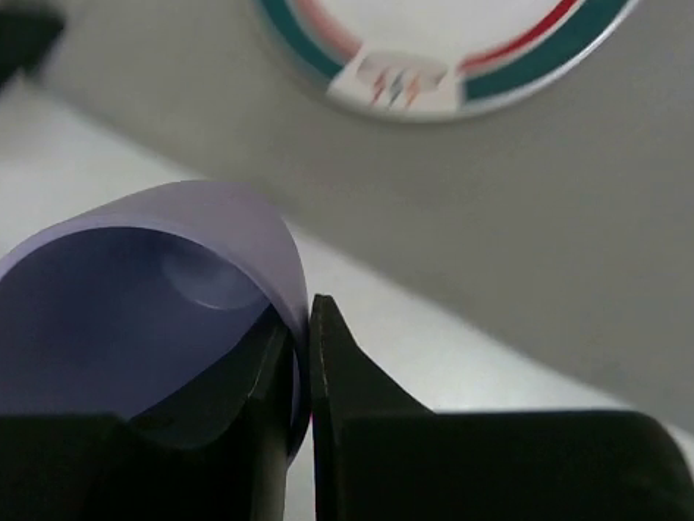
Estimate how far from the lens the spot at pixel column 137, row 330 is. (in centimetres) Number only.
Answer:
17.3
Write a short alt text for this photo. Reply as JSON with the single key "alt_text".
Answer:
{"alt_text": "A dark robot gripper holding something by its rim, seen from above a pale surface."}
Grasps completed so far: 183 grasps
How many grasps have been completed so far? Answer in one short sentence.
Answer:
So far, 183 grasps have been completed.
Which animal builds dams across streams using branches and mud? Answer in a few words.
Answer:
The beaver.
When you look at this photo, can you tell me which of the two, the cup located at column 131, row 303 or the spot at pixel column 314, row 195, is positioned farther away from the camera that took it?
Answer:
spot at pixel column 314, row 195
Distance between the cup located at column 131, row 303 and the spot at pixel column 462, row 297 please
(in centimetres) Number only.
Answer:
17.6
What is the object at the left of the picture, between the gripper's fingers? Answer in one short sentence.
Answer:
It is a light purple cup.
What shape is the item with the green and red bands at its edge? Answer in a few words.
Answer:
Round, like a disc.
